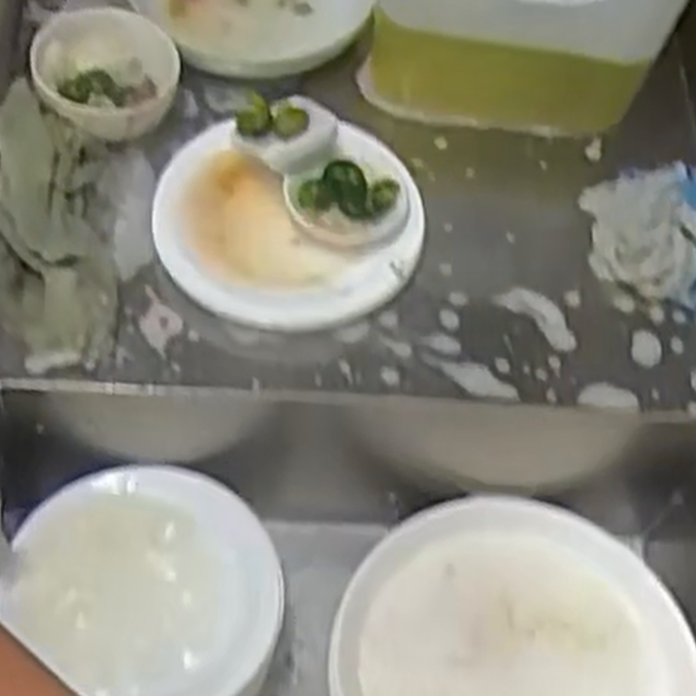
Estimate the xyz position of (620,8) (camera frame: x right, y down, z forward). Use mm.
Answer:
(189, -236, 842)

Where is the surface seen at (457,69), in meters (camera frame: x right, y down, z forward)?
(0.084, -0.214, 0.918)

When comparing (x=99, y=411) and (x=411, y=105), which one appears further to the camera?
(x=411, y=105)

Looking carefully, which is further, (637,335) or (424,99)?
(424,99)

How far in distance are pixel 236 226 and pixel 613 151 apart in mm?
319

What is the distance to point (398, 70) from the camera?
3.079ft

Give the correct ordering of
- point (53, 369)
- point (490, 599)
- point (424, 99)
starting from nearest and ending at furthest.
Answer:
point (53, 369)
point (490, 599)
point (424, 99)

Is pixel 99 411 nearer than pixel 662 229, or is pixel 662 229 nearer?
pixel 99 411

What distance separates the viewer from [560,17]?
33.47 inches

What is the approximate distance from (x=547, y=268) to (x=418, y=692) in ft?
1.07

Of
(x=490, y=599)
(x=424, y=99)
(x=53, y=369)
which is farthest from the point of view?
(x=424, y=99)

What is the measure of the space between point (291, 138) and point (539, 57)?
202 mm

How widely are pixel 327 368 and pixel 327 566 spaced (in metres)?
0.21

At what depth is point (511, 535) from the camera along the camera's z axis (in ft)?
2.89

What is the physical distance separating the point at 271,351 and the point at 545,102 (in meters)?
0.31

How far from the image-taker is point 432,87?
0.94 meters

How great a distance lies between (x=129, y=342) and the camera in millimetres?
795

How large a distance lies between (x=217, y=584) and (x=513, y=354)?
0.857 ft

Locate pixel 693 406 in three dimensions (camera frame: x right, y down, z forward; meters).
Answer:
(0.235, 0.041, 0.818)

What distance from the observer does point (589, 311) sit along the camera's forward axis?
0.87 meters

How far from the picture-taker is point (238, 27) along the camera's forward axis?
100.2 cm

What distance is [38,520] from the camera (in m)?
0.80

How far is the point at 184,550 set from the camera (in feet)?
2.66
